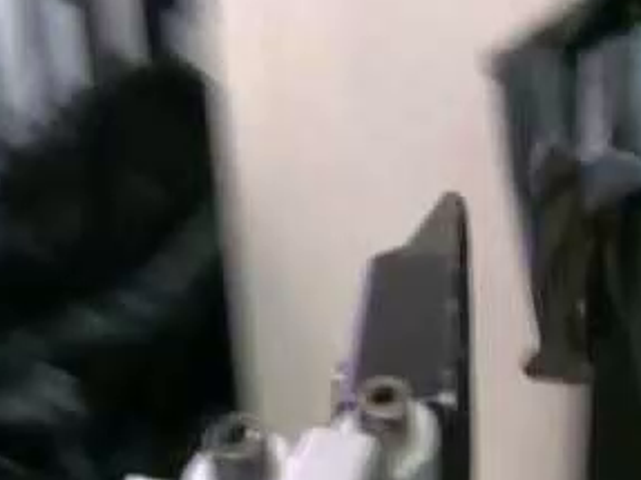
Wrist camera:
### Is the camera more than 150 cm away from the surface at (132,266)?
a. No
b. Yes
a. No

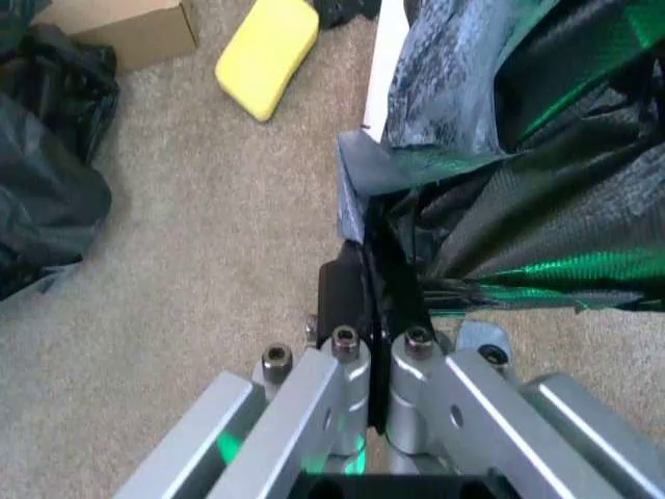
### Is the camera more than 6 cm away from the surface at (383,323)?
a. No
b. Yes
b. Yes

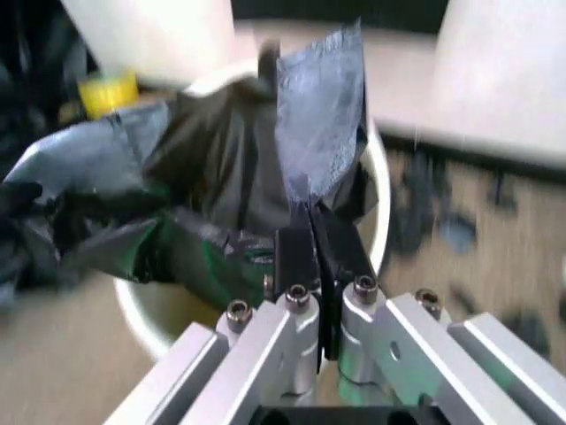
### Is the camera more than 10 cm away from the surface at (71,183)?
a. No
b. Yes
b. Yes

